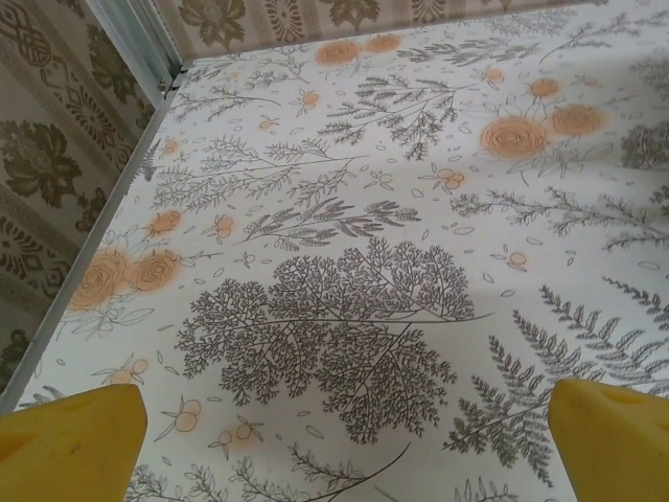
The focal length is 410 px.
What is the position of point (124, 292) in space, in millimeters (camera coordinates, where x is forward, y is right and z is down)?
(247, -130, 25)

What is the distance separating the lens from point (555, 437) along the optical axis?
0.092 meters

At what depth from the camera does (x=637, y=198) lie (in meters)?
0.217

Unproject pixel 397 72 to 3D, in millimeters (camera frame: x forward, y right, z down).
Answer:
(324, 48, -143)

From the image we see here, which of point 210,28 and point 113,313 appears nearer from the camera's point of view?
point 113,313

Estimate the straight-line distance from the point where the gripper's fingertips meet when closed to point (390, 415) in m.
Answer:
0.094

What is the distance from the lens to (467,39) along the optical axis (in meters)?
0.332

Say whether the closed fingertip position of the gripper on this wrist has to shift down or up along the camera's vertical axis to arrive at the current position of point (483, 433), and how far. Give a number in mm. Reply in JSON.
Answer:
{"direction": "down", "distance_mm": 41}

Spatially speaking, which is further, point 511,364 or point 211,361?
point 211,361

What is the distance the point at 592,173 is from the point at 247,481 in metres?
0.241

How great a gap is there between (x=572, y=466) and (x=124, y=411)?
96 millimetres

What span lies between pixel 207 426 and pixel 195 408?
0.037ft

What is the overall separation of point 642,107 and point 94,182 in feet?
1.413

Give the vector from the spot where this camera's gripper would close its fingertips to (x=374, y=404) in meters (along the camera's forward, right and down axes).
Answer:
(0.088, 0.015, 0.034)

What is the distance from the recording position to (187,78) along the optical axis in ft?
1.256

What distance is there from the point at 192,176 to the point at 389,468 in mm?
233

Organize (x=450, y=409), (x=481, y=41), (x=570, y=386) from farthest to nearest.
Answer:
(x=481, y=41) > (x=450, y=409) > (x=570, y=386)

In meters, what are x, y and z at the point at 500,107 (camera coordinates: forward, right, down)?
(0.278, 0.111, -0.099)

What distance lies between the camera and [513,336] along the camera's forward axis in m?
0.187

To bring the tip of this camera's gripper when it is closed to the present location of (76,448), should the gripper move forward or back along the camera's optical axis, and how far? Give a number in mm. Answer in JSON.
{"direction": "back", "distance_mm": 22}

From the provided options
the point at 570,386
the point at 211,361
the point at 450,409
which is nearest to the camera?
the point at 570,386

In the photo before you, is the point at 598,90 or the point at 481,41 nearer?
the point at 598,90

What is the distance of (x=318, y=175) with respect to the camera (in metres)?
0.273

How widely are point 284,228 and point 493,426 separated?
0.508 ft

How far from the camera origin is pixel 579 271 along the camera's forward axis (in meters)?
0.199

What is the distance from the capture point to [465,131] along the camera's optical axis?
10.66 inches

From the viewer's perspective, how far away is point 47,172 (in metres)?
0.324
